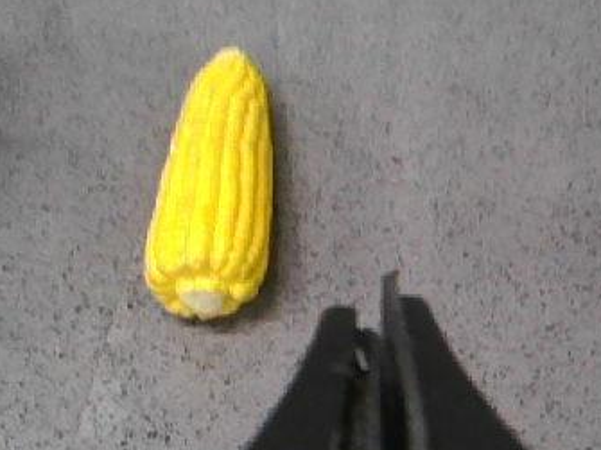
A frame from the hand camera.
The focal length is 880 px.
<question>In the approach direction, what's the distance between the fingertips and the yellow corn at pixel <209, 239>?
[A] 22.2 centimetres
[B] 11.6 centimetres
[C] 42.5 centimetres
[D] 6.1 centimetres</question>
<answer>A</answer>
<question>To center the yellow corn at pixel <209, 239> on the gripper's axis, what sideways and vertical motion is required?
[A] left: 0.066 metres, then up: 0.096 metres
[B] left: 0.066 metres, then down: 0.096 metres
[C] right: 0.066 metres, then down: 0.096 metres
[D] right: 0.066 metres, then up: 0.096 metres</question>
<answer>B</answer>
